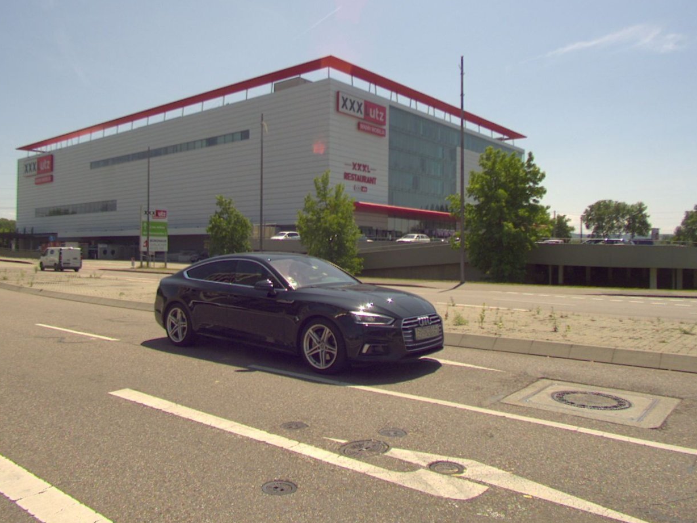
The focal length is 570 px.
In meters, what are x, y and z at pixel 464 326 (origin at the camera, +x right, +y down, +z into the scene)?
(1.86, 1.03, 9.51)

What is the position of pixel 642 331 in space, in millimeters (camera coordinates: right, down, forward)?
(4630, 1059, 9539)

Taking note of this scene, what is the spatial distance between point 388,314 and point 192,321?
11.0 ft

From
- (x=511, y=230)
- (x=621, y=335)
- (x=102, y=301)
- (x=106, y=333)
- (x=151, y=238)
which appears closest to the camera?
(x=621, y=335)

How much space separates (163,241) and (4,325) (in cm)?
4497

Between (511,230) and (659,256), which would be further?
(659,256)

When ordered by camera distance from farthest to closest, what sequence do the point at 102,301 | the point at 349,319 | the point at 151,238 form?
the point at 151,238
the point at 102,301
the point at 349,319

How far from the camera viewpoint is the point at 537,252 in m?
35.7

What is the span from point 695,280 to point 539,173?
78.1 ft

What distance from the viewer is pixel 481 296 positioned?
2341 centimetres

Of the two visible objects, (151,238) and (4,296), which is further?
(151,238)

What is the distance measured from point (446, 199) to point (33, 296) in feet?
81.0

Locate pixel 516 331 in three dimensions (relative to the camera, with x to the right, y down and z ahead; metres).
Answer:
(2.54, 1.02, 8.98)

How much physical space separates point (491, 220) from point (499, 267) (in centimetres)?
266

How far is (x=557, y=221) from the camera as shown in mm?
32825

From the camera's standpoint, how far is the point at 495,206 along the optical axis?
31.7 m

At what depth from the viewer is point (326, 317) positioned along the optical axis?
21.6 feet

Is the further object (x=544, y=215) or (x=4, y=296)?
(x=544, y=215)

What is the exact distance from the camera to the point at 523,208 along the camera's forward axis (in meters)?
32.8

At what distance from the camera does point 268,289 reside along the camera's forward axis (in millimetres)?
7050

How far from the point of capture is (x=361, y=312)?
635 centimetres

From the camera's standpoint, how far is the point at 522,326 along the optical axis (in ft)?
32.4

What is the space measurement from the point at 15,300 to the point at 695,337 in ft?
55.4
